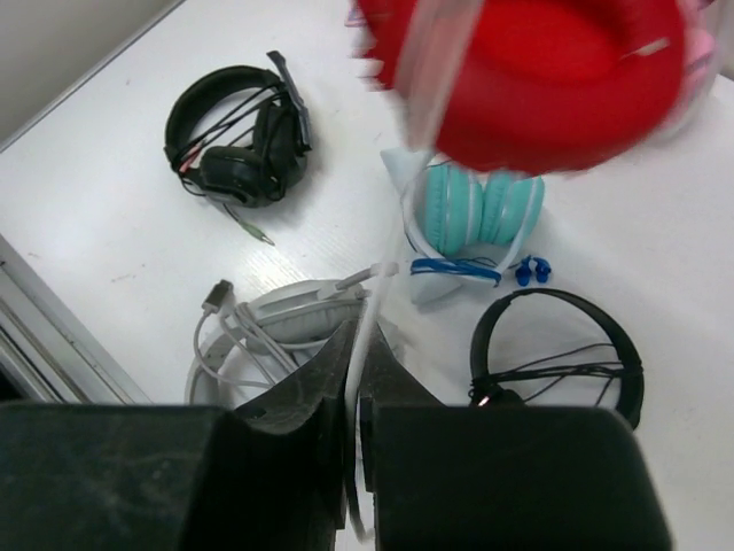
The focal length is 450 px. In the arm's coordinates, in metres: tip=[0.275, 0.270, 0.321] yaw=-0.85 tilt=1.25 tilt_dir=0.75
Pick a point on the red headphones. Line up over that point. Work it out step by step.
Red headphones: at (567, 80)
Going straight down, the gripper lands at: (402, 410)
Offset right in the picture ≈ 0.065 m
Offset up in the picture ≈ 0.062 m
Picture right, in the arm's axes = (cos(yaw), sin(yaw)) = (cos(-0.85), sin(-0.85)) = (0.660, -0.751)
Picture up, in the arm's axes = (-sin(yaw), cos(yaw)) = (0.751, 0.660)
Move = offset right * picture right + offset up * picture up = 0.065 * (0.660, -0.751) + 0.062 * (0.751, 0.660) = (0.089, -0.008) m
New position = tip + move = (0.275, 0.270) + (0.089, -0.008) = (0.364, 0.262) m
Distance to move = sqrt(0.089^2 + (-0.008)^2) = 0.089 m
Lined up before the move (within 0.02 m)? 0.089 >= 0.02, so no
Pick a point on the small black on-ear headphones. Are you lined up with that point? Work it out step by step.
Small black on-ear headphones: at (254, 175)
Going straight down, the gripper lands at: (402, 410)
Offset right in the picture ≈ -0.141 m
Offset up in the picture ≈ 0.221 m
Picture right, in the arm's axes = (cos(yaw), sin(yaw)) = (cos(-0.85), sin(-0.85)) = (0.660, -0.751)
Picture up, in the arm's axes = (-sin(yaw), cos(yaw)) = (0.751, 0.660)
Move = offset right * picture right + offset up * picture up = -0.141 * (0.660, -0.751) + 0.221 * (0.751, 0.660) = (0.073, 0.252) m
New position = tip + move = (0.275, 0.270) + (0.073, 0.252) = (0.348, 0.522) m
Distance to move = sqrt(0.073^2 + 0.252^2) = 0.262 m
Lined up (within 0.02 m)? 0.262 >= 0.02, so no
